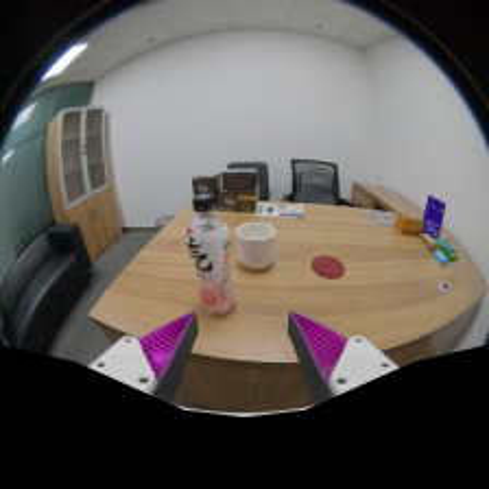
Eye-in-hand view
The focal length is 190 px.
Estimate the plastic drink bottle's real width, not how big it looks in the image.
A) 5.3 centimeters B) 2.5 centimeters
A
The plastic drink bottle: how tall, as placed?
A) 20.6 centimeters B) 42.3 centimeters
A
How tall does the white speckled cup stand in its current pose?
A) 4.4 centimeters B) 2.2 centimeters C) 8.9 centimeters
C
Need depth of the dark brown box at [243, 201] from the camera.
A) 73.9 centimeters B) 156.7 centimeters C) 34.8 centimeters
A
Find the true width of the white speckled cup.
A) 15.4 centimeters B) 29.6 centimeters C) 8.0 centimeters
C
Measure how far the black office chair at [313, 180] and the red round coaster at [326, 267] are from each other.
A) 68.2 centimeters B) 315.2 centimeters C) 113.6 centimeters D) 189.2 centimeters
C
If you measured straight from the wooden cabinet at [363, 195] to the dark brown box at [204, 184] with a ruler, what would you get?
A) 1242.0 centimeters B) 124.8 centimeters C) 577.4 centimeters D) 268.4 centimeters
B
